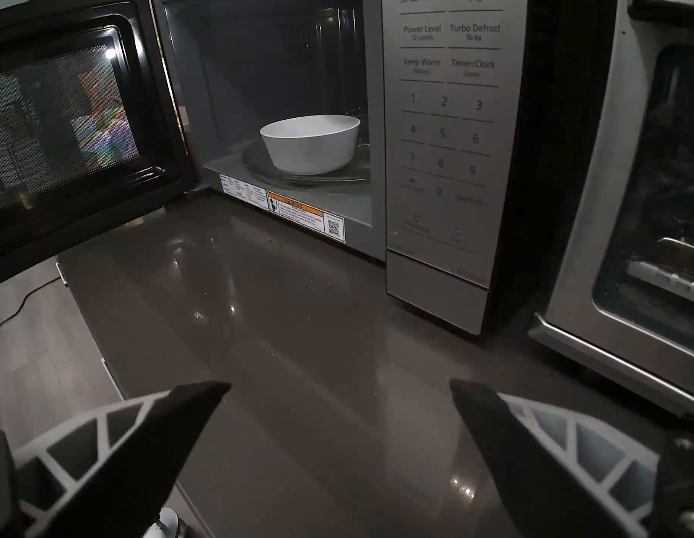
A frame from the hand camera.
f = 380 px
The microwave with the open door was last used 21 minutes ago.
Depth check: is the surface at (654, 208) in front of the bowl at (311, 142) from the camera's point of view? Yes
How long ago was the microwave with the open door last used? 21 minutes ago.
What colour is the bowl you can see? The bowl is white.
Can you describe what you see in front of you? A microwave stands with its door open on a dark, glossy countertop, and a white bowl sits on the turntable inside it. To the right is part of another silver appliance with a glass front. My two gripper fingers reach in from the bottom corners, and some light grey floor shows on the left.
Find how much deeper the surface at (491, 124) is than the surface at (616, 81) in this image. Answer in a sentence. The surface at (491, 124) sits 0.045 m further back.
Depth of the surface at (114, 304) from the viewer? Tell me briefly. Estimated at 0.346 m.
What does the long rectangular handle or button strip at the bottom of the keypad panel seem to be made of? It seems to be made of brushed metal or a metal-look finish.
